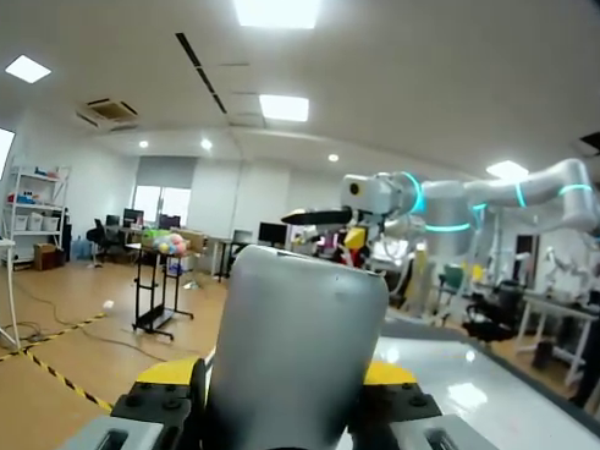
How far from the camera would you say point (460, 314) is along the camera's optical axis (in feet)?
10.08

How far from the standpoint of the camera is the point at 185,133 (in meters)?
3.91

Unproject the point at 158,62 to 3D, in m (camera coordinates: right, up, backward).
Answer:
(-1.423, 1.756, -2.026)

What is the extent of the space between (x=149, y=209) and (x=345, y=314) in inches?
222.34

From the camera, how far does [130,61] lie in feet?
6.15

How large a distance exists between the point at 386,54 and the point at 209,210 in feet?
13.43

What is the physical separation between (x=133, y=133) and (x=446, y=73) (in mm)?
4705

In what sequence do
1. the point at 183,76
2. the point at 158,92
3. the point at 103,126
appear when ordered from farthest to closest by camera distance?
the point at 103,126, the point at 158,92, the point at 183,76

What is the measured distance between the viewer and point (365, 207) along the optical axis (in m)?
0.46

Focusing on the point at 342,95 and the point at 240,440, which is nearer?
the point at 240,440

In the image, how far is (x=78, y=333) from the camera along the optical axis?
135.5cm

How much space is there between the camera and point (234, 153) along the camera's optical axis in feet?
15.69

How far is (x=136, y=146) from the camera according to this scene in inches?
170.72

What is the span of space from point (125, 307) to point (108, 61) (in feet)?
8.85

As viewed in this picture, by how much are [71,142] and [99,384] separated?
4.46 meters

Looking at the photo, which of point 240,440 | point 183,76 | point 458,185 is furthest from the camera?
point 183,76

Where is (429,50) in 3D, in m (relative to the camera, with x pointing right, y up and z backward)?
(1.099, 1.479, -1.601)

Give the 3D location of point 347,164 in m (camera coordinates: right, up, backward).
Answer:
(0.911, 1.157, -4.793)

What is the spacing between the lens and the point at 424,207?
1.680 ft

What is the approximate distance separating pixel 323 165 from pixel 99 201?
183.38 inches

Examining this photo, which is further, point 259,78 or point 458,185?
point 259,78

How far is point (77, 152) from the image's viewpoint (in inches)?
132.11

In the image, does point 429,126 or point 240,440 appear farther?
point 429,126
